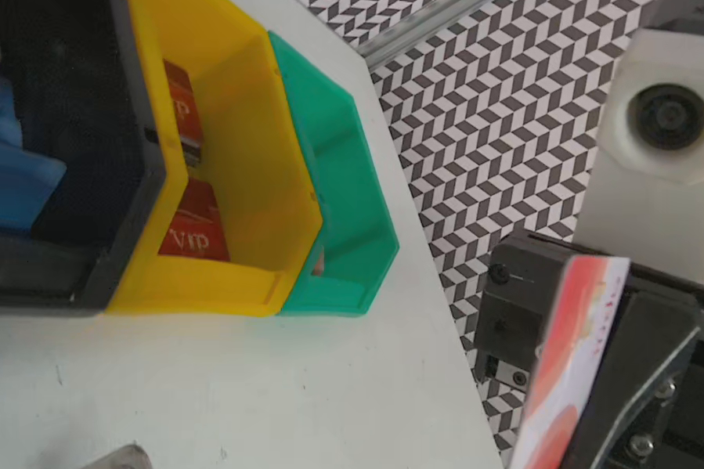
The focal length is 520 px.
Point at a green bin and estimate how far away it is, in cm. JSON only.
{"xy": [356, 244], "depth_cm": 46.8}
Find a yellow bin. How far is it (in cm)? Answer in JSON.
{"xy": [194, 29], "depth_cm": 33.6}
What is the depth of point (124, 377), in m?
0.27
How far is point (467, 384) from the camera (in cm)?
76.2
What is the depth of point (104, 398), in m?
0.25
